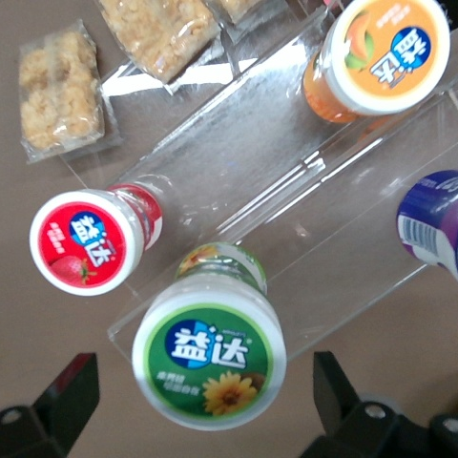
<question>Suppose the red-lidded bottle near 87,239 gets towed away from the green gum. Which side of the red-lidded bottle near 87,239 is at the back, left or right?</question>
<answer>Right.</answer>
<question>Cutting a taut straight cable from the camera to each object, which object, the green gum or the red-lidded bottle near 87,239, gets the shorter cable?</question>
<answer>The green gum.</answer>
<question>Which is nearer to bumping into the top border of the picture: the red-lidded bottle near 87,239 or the green gum?</question>
<answer>The red-lidded bottle.</answer>
<question>If the robot grabbed the green gum when it meant to grab the red-lidded bottle near 87,239, did it err to the left or right?</question>
<answer>Right.</answer>
<question>Swinging the camera left or right: which one points it more away from the orange-lidded bottle near 382,58?</question>
<answer>Left.</answer>
<question>If both were identical tools, which would look smaller to this wrist camera, the red-lidded bottle near 87,239 or the green gum?</question>
<answer>The red-lidded bottle.</answer>
